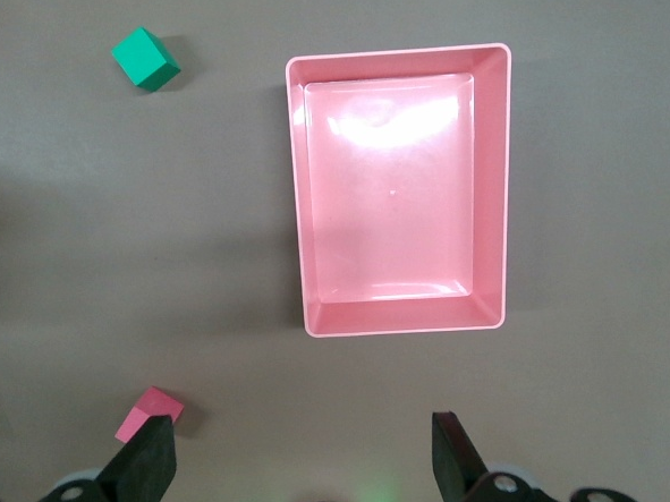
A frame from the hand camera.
Query: What's the camera's distance to the point at (13,478)?
(1) 313.7 centimetres
(2) 148.8 centimetres
(3) 70.5 centimetres
(4) 33.5 centimetres
Result: (3) 70.5 centimetres
Query: What's the camera's distance to the point at (83,22)?
(1) 13.6 centimetres
(2) 112.6 centimetres
(3) 27.5 centimetres
(4) 55.6 centimetres
Result: (4) 55.6 centimetres
Query: What's the camera's distance to the pink bin located at (489,190)?
(1) 105.4 centimetres
(2) 53.6 centimetres
Result: (2) 53.6 centimetres
Query: What's the camera's distance to the point at (491,158)?
(1) 52.3 centimetres
(2) 25.7 centimetres
(3) 36.7 centimetres
(4) 18.1 centimetres
Result: (1) 52.3 centimetres
Query: What's the camera's distance to the point at (520,138)?
(1) 57.4 centimetres
(2) 30.4 centimetres
Result: (1) 57.4 centimetres
Query: What's the camera's distance to the point at (74,170)?
(1) 59.6 centimetres
(2) 37.1 centimetres
(3) 23.1 centimetres
(4) 95.9 centimetres
Result: (1) 59.6 centimetres
